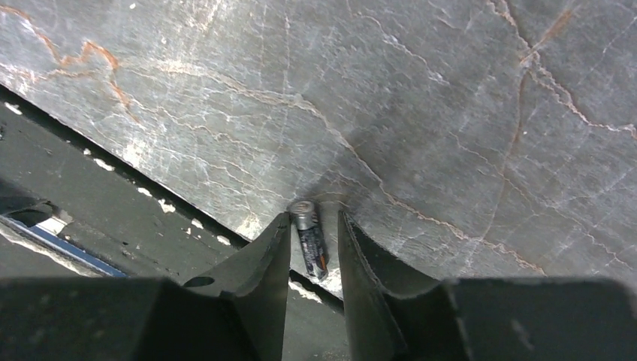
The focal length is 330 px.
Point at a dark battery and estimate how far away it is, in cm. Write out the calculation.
Position in the image: (303, 208)
Edges: (300, 243), (323, 236)
Size in the image = sqrt((323 - 300)^2 + (243 - 236)^2) = 24 px
True size: about 1.1 cm
Distance from the camera = focal length * true size / size in the image = 330 * 1.1 / 24 = 15.1 cm
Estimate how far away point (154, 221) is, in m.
0.16
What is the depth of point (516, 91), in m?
0.12
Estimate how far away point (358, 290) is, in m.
0.07
